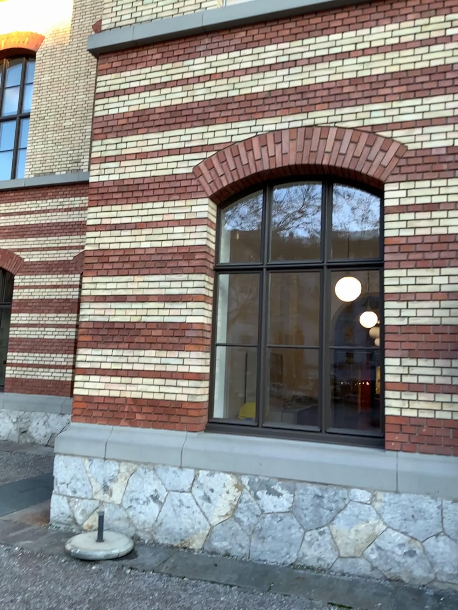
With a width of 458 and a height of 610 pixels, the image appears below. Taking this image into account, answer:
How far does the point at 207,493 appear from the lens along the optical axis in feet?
15.1

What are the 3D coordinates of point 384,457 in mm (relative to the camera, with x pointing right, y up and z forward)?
(1293, -1320, 4184)

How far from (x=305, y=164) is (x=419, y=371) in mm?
2179

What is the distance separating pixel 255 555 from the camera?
4.29 meters

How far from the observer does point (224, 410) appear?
16.4 feet

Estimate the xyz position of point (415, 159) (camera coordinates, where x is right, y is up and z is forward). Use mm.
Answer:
(1667, 1238, 4500)

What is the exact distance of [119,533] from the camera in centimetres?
454

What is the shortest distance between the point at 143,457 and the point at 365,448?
6.85ft

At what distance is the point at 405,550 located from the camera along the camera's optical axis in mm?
4000

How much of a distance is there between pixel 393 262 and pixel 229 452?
228 centimetres

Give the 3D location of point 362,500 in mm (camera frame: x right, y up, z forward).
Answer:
(1108, -1666, 4160)

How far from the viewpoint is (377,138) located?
4664 mm

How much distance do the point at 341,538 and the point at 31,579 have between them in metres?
2.41

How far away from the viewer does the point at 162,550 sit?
4.30m

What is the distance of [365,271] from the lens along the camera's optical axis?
4734 mm

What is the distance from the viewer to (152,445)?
485cm

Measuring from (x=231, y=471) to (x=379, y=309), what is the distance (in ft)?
6.49

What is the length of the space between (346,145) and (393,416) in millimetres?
2506
